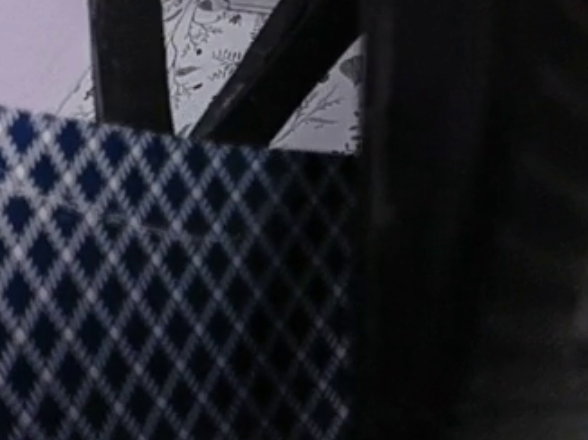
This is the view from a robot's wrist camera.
### How far from the camera would you say the spot at x=206, y=8 is?
about 609 millimetres

### How far into the scene is the spot at x=343, y=85, counting from the camera?
about 454 millimetres

### How far is the spot at x=206, y=121 from me, looking through this camera?
about 105 millimetres

### The spot at x=280, y=415 — depth?
about 56 millimetres

### How far back from the lens is the spot at x=85, y=45?
about 653 millimetres

### How much distance separates the camera from the spot at x=235, y=11?
about 579 millimetres

